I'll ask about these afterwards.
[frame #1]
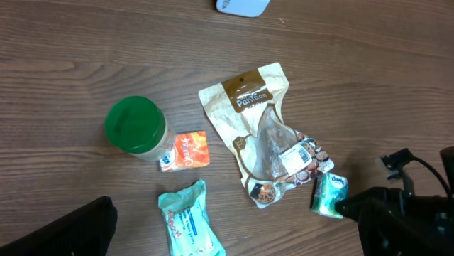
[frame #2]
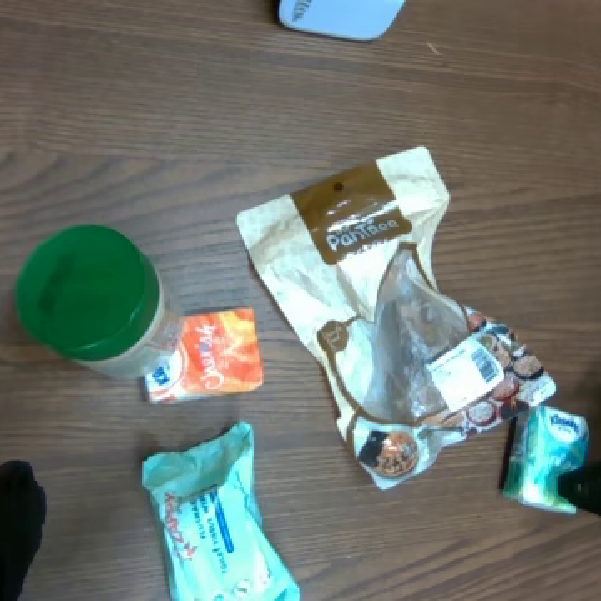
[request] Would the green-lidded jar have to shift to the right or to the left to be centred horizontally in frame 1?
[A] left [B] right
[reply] [B] right
